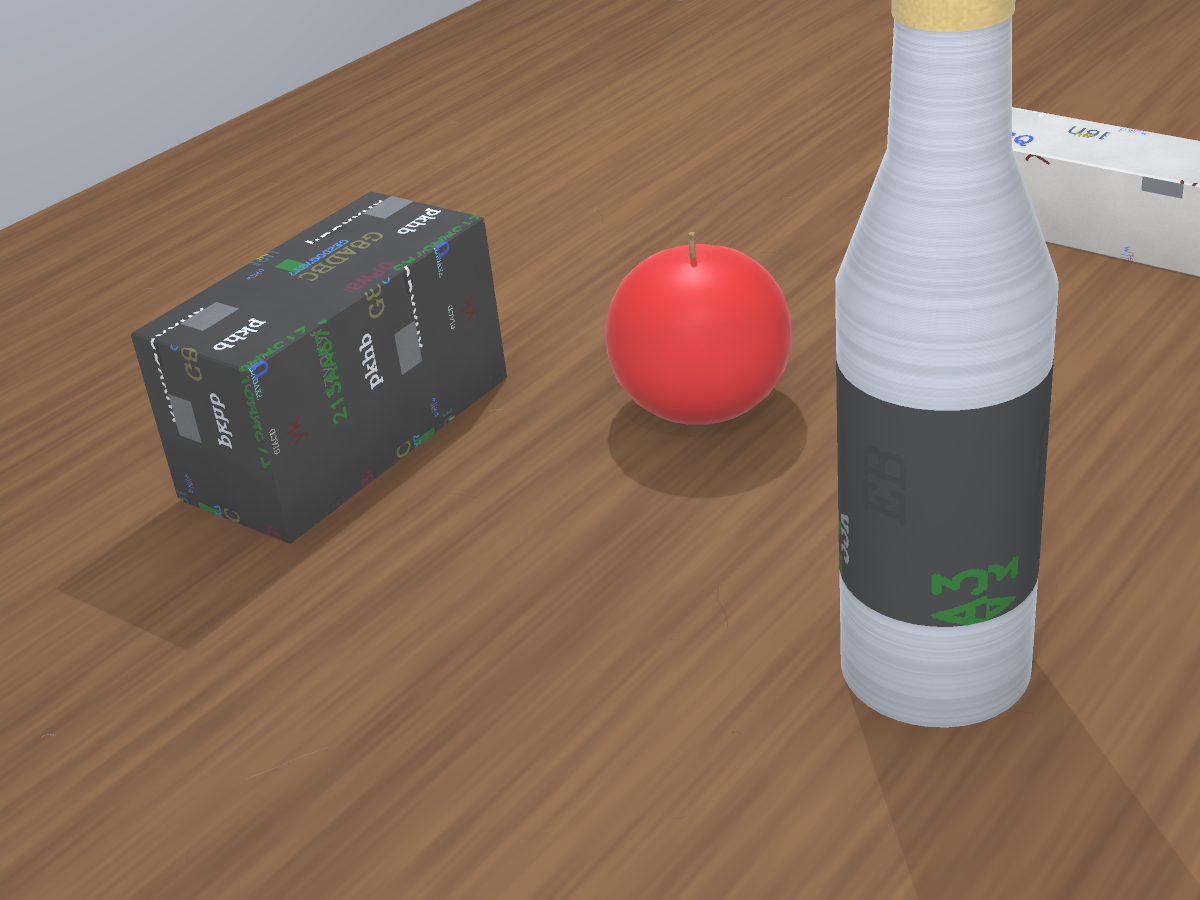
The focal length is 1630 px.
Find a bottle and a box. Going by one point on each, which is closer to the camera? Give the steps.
Bottle: pixel (944, 385), depth ≈ 43.2 cm
Box: pixel (323, 361), depth ≈ 59.9 cm
Compare the depths: 43.2 < 59.9
Answer: bottle
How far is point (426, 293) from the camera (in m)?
0.638
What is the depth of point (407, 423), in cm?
64.9
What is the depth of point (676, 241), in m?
0.791
